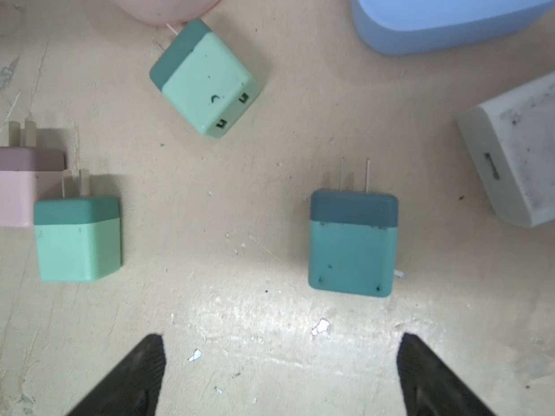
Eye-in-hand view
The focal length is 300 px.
Q: Seen from behind a backlit sign showing this photo, does the teal plug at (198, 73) appear to the right or left of the pink charger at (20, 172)?
A: left
Q: Looking at a see-through print of this image from behind, is the pink charger to the left or right of the teal plug?
A: right
Q: In a NumPy image array indexed as img[row, col] with row 0 at the top, is the row index of the teal plug smaller than that of the pink charger?
A: yes
